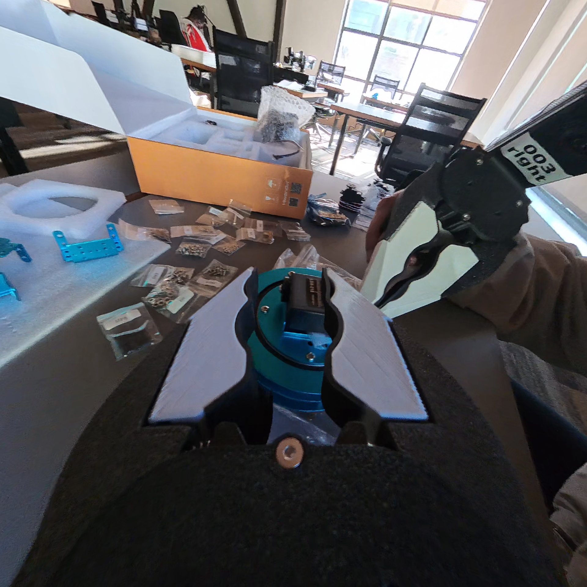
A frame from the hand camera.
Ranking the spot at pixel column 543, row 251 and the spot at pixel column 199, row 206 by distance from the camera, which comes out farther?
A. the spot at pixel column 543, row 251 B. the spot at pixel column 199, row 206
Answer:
B. the spot at pixel column 199, row 206
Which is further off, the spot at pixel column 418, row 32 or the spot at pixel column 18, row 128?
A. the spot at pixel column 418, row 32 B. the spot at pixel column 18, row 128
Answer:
A. the spot at pixel column 418, row 32
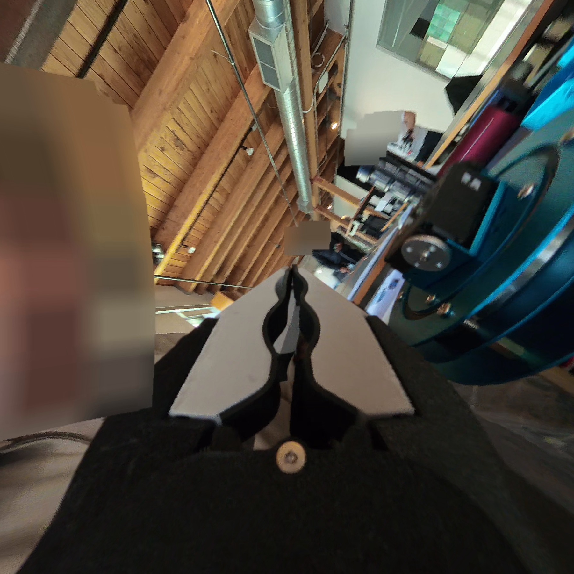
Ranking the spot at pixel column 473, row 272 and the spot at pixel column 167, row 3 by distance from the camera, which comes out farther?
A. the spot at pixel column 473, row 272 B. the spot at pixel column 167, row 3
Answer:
B. the spot at pixel column 167, row 3
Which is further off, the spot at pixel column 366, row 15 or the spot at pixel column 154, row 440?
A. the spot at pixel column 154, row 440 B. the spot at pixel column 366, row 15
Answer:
B. the spot at pixel column 366, row 15
